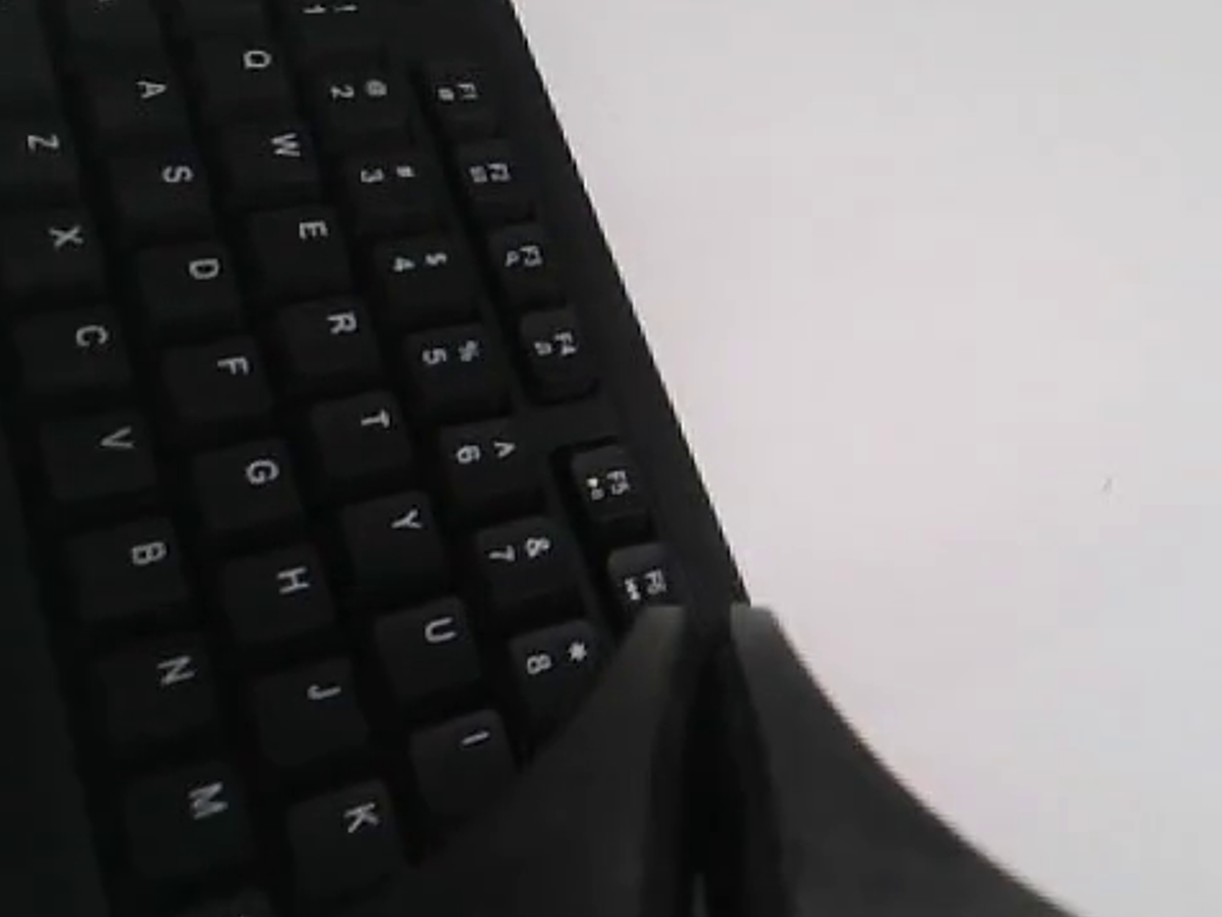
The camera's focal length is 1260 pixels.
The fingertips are 104 millimetres off the tabletop.
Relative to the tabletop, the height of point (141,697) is 22 millimetres.
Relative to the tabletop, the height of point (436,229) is 20 millimetres.
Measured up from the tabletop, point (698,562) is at 21 millimetres.
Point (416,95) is 20 millimetres above the tabletop.
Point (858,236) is 0 millimetres above the tabletop.
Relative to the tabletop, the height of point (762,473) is 0 millimetres.
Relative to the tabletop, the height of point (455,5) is 20 millimetres.
